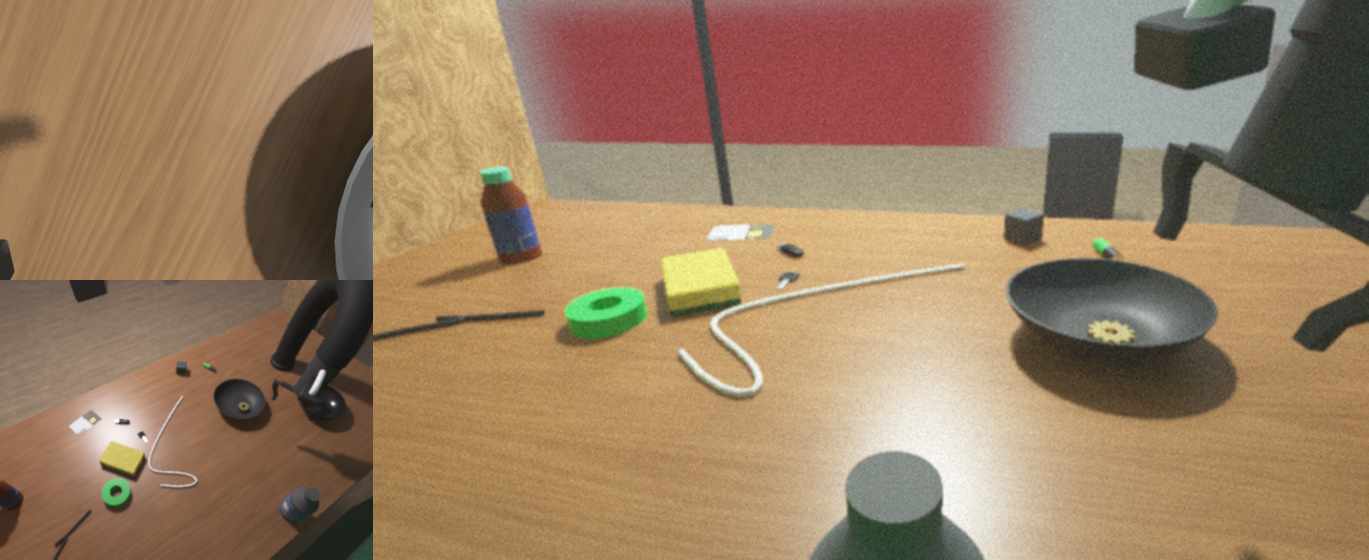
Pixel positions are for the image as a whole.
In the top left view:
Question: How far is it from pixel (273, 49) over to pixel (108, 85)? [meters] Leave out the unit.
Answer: 0.084

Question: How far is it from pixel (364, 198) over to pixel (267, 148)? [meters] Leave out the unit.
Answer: 0.057

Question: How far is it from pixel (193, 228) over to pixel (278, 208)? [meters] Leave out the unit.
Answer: 0.047

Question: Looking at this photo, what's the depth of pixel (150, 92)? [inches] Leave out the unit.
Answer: 9.1

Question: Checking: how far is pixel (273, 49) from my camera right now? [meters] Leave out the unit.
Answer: 0.233

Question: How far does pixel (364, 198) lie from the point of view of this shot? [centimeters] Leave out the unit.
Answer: 24.1

